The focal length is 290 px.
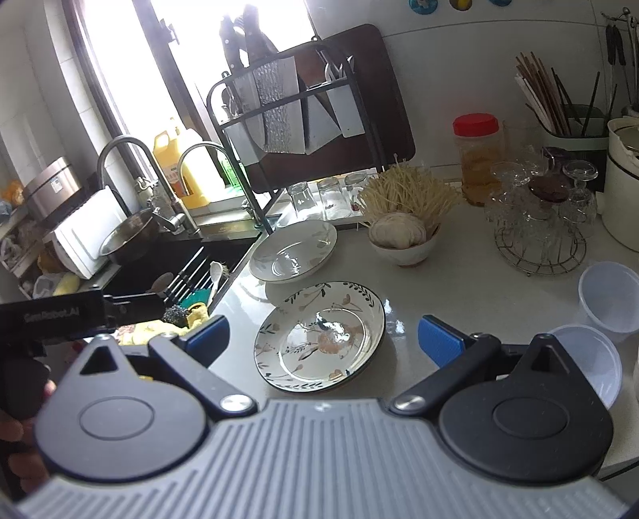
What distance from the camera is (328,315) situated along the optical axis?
0.423 meters

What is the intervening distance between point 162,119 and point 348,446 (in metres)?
1.103

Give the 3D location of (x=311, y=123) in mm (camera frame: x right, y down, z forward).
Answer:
(-22, -223, 509)

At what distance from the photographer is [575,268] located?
326mm

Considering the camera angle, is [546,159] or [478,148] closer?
[546,159]

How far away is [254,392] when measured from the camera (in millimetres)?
370

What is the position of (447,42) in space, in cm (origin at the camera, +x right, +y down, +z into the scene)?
(23.9, -39.4, 43.6)

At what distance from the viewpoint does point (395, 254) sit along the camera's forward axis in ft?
1.378

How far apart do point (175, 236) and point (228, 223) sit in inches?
9.84

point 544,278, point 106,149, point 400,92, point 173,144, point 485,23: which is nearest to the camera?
point 544,278

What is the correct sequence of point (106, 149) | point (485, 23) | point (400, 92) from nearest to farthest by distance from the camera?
1. point (485, 23)
2. point (400, 92)
3. point (106, 149)

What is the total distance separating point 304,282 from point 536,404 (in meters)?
0.490

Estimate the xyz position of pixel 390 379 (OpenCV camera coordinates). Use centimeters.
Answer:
(8.1, 16.1, 32.6)

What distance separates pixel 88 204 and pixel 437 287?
1.264 m

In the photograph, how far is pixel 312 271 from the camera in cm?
51.0

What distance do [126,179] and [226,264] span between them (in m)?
0.857

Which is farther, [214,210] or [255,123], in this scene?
[214,210]

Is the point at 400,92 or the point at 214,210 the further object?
the point at 214,210

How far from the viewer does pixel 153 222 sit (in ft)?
3.159

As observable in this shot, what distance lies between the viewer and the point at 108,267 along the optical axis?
0.986 metres

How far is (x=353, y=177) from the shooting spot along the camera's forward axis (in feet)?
2.012

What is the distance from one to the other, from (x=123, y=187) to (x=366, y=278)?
1259mm

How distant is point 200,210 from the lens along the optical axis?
997 millimetres
